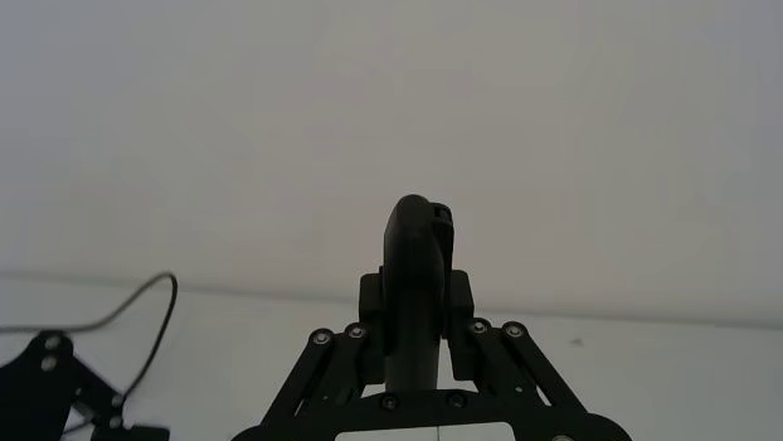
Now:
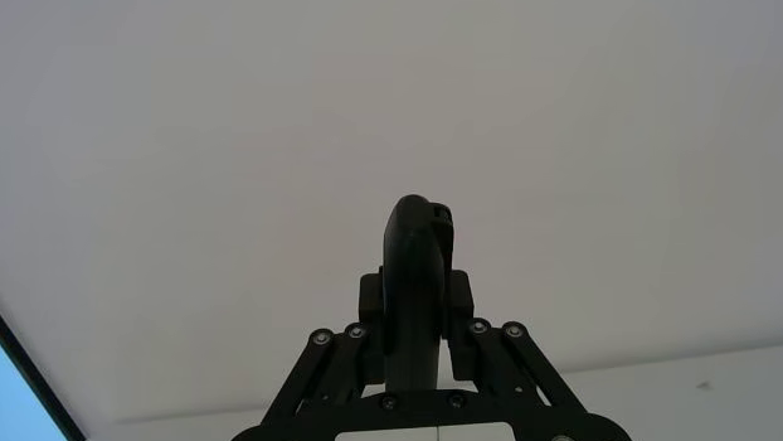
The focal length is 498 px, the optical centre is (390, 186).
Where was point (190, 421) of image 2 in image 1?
[54, 272]
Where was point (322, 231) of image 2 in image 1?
[262, 100]
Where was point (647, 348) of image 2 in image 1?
[541, 300]
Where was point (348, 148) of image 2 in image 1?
[317, 16]
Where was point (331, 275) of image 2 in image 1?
[257, 151]
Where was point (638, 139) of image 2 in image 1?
[604, 94]
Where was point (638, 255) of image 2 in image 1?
[564, 209]
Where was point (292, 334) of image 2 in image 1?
[196, 205]
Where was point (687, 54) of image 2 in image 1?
[676, 24]
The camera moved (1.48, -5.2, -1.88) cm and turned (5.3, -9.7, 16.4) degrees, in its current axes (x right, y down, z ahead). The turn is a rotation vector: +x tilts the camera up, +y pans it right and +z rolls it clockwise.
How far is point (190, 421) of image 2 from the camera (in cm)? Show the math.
Same point in image 1: (54, 272)
Lens distortion: small
Corrected for the turn = (54, 272) rotated by (-5.3, 9.7, -16.4) degrees = (198, 385)
Parallax in y = 385 − 421 = -36 px
Pixels from centre = 385 − 186 = 199 px
Depth = (focal length × move down − pixels from centre × move ahead) ÷ parallax = (498 × (-5.2) − 199 × (-1.88)) ÷ (-36) = (-2589.6 − (-374.12)) ÷ (-36) = -2215.48 ÷ (-36) = 61.5 cm
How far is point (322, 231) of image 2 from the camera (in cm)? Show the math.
Same point in image 1: (262, 100)
Lens distortion: small
Corrected for the turn = (262, 100) rotated by (-5.3, 9.7, -16.4) degrees = (337, 174)
Parallax in y = 174 − 231 = -57 px
Pixels from centre = 174 − 186 = -12 px
Depth = (focal length × move down − pixels from centre × move ahead) ÷ parallax = (498 × (-5.2) − (-12) × (-1.88)) ÷ (-57) = (-2589.6 − 22.56) ÷ (-57) = -2612.16 ÷ (-57) = 45.8 cm
